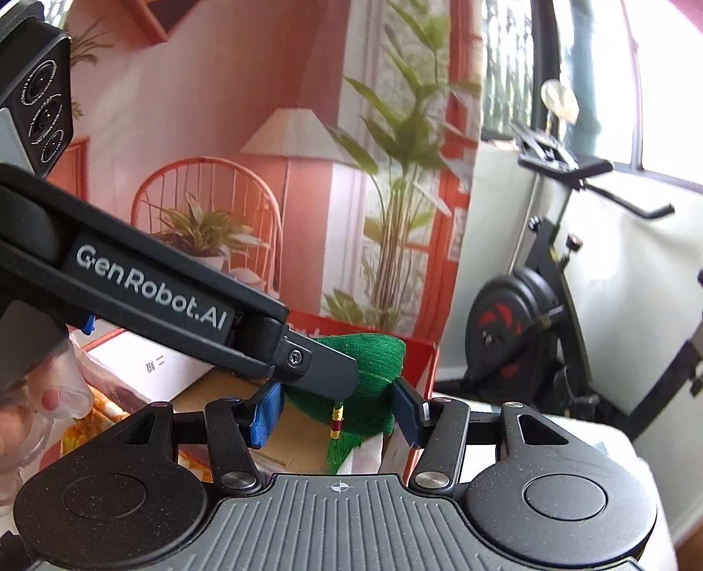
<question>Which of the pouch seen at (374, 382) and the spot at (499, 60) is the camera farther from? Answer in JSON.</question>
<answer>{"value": "spot at (499, 60)"}</answer>
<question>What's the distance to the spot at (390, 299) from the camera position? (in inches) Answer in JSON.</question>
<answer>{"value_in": 37}</answer>
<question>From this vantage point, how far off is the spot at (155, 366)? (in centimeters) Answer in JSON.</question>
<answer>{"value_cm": 35}</answer>
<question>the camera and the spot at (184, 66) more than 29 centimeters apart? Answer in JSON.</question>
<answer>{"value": true}</answer>
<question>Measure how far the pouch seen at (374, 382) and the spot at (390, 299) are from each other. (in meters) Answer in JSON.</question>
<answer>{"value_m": 0.81}</answer>
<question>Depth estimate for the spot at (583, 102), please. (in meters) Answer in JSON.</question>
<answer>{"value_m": 0.96}</answer>
